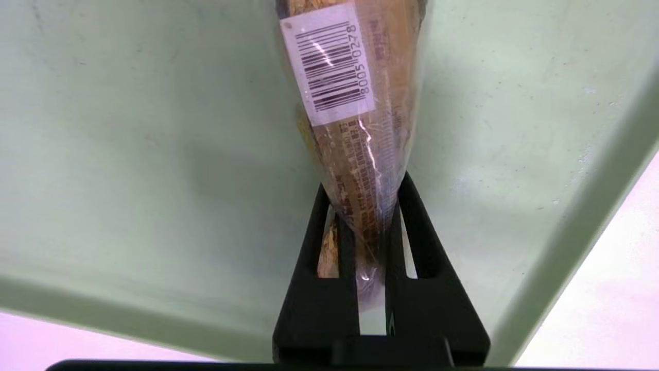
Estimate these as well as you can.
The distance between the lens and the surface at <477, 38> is 4.6 inches.
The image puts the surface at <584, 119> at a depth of 5.0 inches.
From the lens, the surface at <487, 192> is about 5.4 inches away.
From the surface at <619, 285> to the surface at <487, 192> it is 3.3 inches.
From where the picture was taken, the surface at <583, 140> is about 5.1 inches away.
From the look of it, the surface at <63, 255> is 5.9 inches from the camera.
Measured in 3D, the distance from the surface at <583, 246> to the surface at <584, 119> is 2.1 inches.
